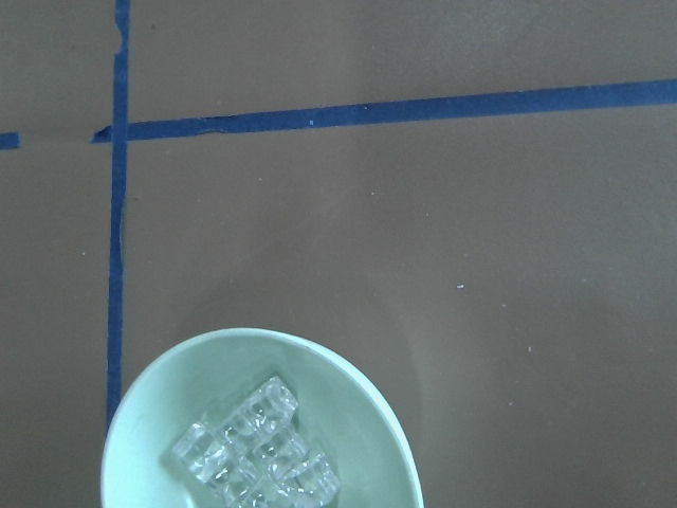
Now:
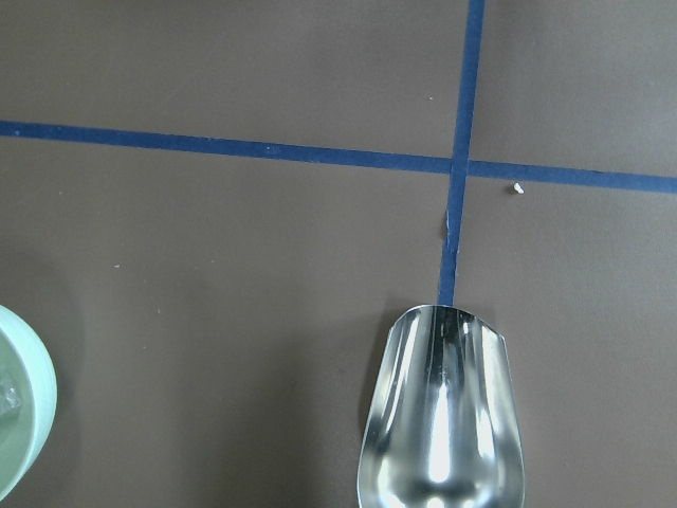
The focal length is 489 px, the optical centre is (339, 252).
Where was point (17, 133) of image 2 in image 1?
[311, 123]
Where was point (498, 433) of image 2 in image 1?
out of view
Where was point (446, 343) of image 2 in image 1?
out of view
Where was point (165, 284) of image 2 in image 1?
[536, 307]
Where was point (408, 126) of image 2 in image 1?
out of view
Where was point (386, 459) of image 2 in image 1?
out of view
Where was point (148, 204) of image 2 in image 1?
[500, 194]
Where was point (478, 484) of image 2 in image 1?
out of view
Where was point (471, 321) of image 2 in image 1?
out of view
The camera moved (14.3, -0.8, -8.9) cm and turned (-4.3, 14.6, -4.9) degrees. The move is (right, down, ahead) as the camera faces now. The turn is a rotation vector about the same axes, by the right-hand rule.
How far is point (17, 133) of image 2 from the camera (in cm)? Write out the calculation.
Same point in image 1: (311, 123)
Lens distortion: small
With the camera's turn undone = (311, 123) rotated by (4.3, -14.6, 4.9) degrees = (193, 68)
Disparity in x = 193 - 17 = 176 px
Pixels from centre = 193 - 339 = -146 px
Depth = (focal length × move right - pixels from centre × move ahead) / disparity = (489 × 14.3 - (-146) × (-8.9)) / 176 = (6992.7 - 1299.4) / 176 = 5693.3 / 176 = 32.3 cm
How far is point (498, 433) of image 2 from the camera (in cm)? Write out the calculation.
Same point in image 1: out of view, so can't triangulate
Depth by eye ≈ 30.0 cm
